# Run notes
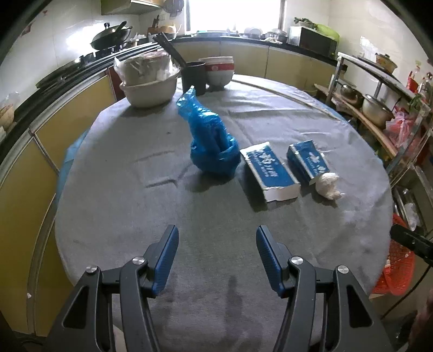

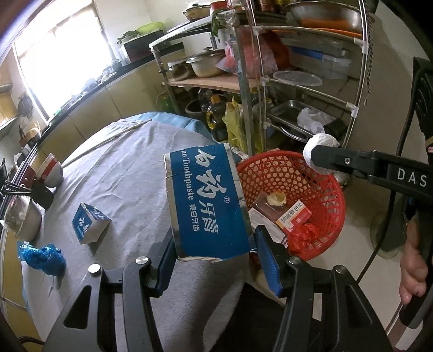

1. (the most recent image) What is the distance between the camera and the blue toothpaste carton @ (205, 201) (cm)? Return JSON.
{"value_cm": 11.2}
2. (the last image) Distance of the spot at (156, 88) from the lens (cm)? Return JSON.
{"value_cm": 135.9}
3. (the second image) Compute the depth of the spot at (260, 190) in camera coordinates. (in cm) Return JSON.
{"value_cm": 41.5}
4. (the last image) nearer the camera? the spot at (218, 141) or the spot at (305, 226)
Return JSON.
{"value": "spot at (305, 226)"}
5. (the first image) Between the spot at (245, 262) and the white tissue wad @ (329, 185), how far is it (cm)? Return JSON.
{"value_cm": 17.2}
